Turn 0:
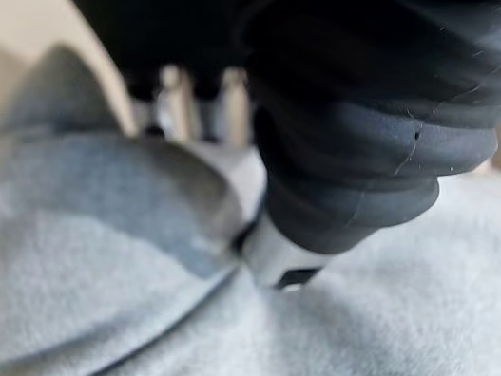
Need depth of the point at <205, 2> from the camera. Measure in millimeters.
83 millimetres
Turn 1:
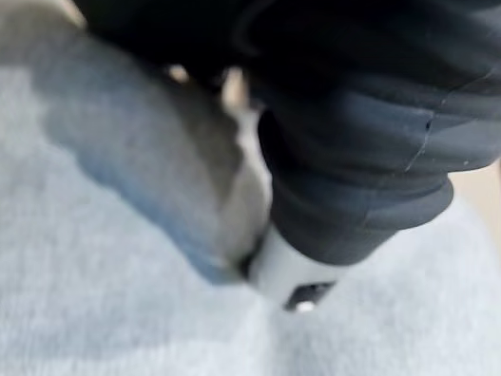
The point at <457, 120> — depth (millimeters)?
71 millimetres
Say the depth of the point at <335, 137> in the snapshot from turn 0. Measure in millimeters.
70 millimetres
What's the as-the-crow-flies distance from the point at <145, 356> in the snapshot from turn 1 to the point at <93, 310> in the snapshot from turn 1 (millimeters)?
21 millimetres
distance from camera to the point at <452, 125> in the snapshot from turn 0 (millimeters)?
70 millimetres
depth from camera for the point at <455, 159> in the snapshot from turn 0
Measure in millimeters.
72 millimetres
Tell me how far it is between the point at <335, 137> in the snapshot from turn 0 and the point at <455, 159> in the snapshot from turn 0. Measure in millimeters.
30 millimetres
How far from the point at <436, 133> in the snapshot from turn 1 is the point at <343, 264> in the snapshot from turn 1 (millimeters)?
45 millimetres
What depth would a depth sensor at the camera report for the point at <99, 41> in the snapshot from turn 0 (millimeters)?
96 millimetres
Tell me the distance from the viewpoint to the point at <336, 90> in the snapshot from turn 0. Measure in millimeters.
69 millimetres
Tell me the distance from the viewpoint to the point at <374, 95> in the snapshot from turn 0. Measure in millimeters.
66 millimetres
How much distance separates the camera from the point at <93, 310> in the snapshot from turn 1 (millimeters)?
87 millimetres
